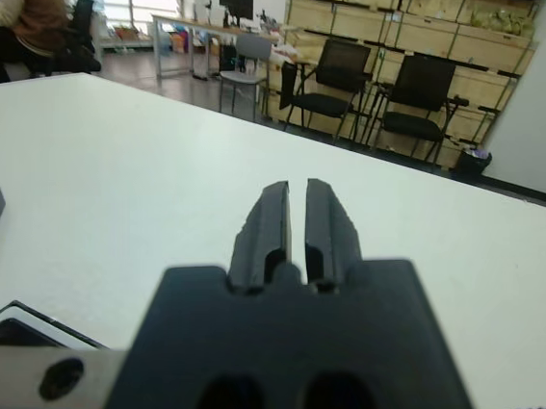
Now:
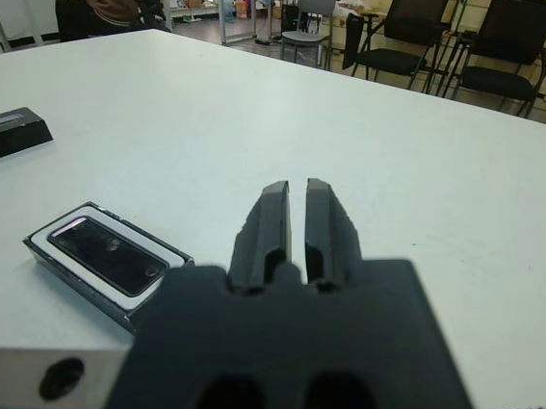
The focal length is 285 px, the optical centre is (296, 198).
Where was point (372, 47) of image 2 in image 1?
[305, 91]
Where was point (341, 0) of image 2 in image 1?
[276, 46]
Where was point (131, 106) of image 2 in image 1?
[59, 166]
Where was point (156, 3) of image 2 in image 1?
[84, 35]
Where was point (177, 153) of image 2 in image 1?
[112, 222]
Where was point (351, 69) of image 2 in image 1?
[287, 110]
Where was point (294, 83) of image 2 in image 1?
[233, 137]
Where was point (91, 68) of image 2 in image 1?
[11, 119]
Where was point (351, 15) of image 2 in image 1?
[285, 63]
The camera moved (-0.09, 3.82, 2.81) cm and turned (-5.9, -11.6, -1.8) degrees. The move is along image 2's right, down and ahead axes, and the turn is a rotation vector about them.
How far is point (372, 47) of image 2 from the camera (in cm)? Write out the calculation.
In image 1: (305, 91)
Lens distortion: small
Without the rotation = (305, 91) rotated by (5.9, 11.6, 1.8) degrees = (370, 53)
Shift in y = 53 - 47 = 6 px, too small to triangulate
Depth by eye ≈ 254.6 cm
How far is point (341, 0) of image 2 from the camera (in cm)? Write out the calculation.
In image 1: (276, 46)
Lens distortion: small
Without the rotation = (276, 46) rotated by (5.9, 11.6, 1.8) degrees = (340, 5)
Shift in y = 5 - 0 = 5 px, too small to triangulate
Depth by eye ≈ 269.1 cm
